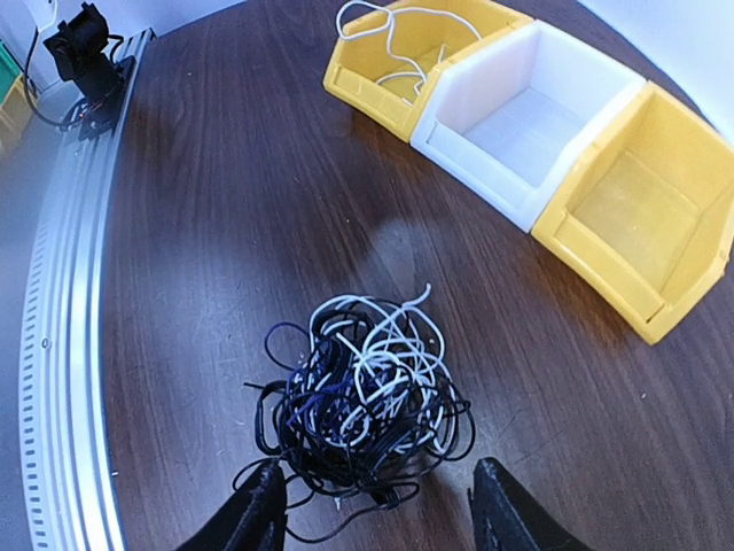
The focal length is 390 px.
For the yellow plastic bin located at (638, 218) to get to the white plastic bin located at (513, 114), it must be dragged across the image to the left.
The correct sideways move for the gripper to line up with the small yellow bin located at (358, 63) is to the left.
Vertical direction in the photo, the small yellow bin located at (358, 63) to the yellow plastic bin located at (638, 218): down.
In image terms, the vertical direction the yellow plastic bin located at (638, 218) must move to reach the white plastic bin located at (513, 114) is up.
